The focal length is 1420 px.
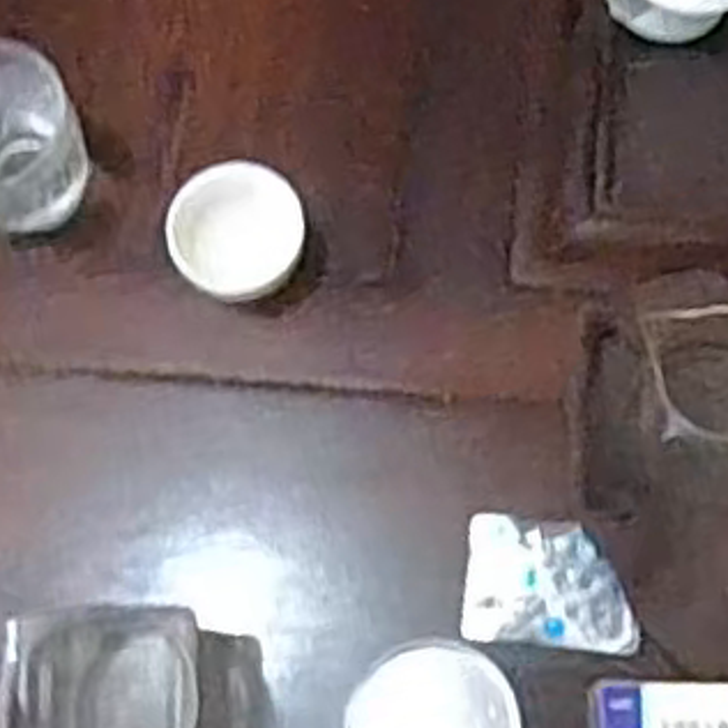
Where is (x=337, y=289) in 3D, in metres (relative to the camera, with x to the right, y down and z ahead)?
(-0.013, -0.038, 0.718)

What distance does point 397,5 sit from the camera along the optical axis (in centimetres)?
74.5

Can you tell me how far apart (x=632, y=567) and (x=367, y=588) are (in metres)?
0.125

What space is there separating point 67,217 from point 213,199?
0.257 ft

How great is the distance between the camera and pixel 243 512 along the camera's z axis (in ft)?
2.287

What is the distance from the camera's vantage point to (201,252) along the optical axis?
0.684 metres

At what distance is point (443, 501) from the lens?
0.689m

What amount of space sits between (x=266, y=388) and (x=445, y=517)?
0.356ft

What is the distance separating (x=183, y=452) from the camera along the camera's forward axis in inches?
27.65

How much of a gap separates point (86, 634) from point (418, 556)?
0.154m

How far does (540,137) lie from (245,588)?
268 millimetres

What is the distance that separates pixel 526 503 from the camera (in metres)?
0.682

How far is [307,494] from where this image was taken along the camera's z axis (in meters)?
0.699

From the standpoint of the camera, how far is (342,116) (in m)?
0.734

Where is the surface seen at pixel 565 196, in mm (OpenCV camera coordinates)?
(104, -86, 722)

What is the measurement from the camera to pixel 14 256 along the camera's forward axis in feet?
2.377

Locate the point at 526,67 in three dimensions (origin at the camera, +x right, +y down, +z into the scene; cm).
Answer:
(8.5, -15.5, 73.2)

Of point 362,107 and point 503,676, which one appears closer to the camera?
point 503,676

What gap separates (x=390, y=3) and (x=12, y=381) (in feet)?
0.896
